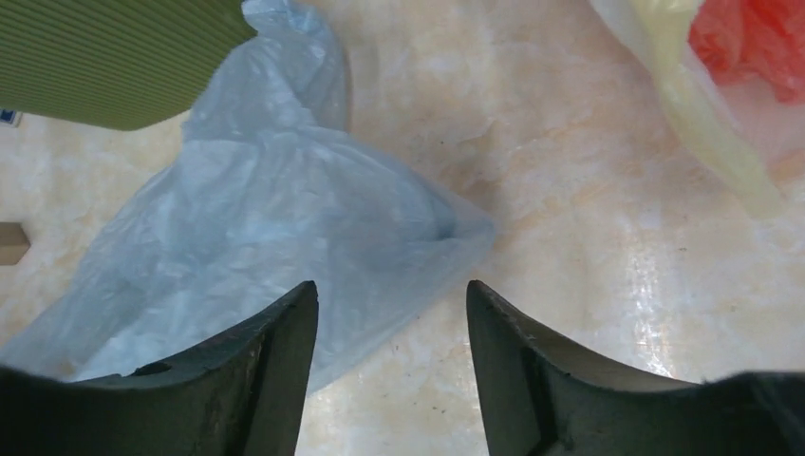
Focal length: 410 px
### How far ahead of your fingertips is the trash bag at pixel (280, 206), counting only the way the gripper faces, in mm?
Approx. 94 millimetres.

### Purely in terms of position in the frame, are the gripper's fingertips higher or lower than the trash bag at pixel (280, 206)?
In the frame, the gripper's fingertips appear lower than the trash bag at pixel (280, 206).

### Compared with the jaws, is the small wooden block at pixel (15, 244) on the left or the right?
From what I can see, left.

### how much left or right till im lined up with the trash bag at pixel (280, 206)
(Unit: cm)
7.1 centimetres left.

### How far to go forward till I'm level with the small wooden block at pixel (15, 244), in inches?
6.0 inches more.

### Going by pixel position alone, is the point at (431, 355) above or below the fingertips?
The point at (431, 355) appears below the fingertips in the camera image.

